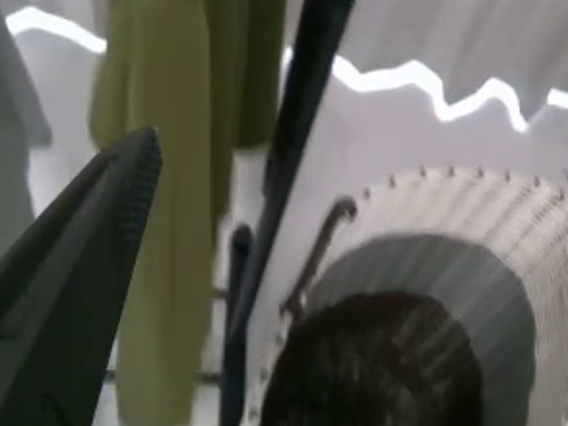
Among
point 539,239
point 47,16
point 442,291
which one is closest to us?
point 539,239

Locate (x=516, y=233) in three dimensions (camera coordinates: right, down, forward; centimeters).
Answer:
(32.1, 2.8, 83.4)

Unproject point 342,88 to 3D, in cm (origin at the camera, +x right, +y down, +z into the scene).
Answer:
(13.6, -28.7, 140.0)

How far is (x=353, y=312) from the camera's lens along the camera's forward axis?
38.60 inches

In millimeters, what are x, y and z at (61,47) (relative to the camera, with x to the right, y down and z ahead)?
(-457, -345, 1311)

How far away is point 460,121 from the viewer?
1.420 meters

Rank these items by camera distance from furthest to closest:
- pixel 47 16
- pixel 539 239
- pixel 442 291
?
pixel 47 16, pixel 442 291, pixel 539 239

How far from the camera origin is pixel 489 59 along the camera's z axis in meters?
1.331

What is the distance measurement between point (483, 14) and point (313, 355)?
755 millimetres

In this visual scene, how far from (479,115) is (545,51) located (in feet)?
0.719

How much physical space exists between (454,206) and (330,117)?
0.601 meters

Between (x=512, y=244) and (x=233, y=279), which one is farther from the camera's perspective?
(x=233, y=279)

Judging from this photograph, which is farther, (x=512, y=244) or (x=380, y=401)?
(x=380, y=401)

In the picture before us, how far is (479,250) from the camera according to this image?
2.888ft

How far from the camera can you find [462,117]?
142.8 centimetres

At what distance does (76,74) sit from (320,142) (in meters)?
0.515

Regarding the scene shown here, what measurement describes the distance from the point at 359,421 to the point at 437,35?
0.791m

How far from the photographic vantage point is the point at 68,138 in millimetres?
1212

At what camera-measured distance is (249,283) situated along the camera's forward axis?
0.843 meters

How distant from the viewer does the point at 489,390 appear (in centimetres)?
90.8

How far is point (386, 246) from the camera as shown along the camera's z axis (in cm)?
85.3

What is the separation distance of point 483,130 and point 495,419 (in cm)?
76.0

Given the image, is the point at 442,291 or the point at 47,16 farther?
the point at 47,16
